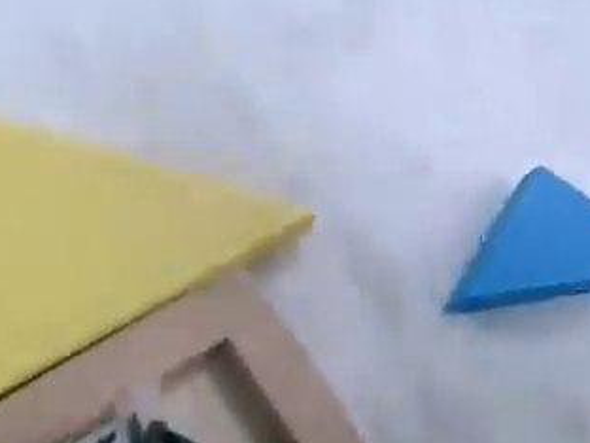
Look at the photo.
the surface at column 481, row 95 camera range = 18.4 centimeters
the surface at column 350, row 387 camera range = 15.1 centimeters
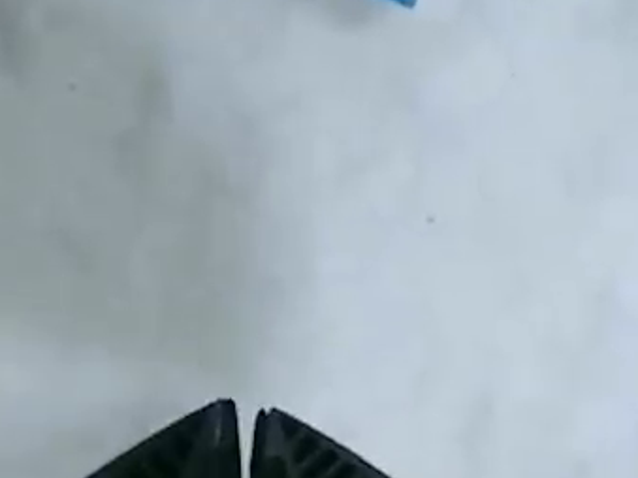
the surface at column 501, row 448 camera range = 13.8 centimeters
the surface at column 313, row 416 camera range = 13.5 centimeters
